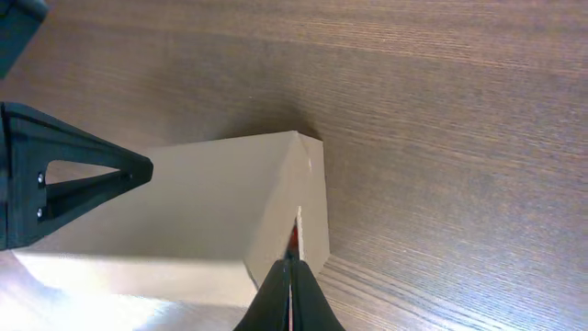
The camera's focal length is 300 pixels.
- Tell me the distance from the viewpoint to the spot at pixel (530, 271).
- 285 mm
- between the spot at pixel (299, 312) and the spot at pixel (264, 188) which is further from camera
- the spot at pixel (264, 188)
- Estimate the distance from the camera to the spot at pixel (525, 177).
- 287 mm
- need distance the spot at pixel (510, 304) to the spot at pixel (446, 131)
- 181 mm
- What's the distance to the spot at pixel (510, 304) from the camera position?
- 290 mm
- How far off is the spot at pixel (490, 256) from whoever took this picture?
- 296 mm
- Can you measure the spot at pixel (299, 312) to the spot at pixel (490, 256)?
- 312 mm
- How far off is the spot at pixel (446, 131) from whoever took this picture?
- 311 mm
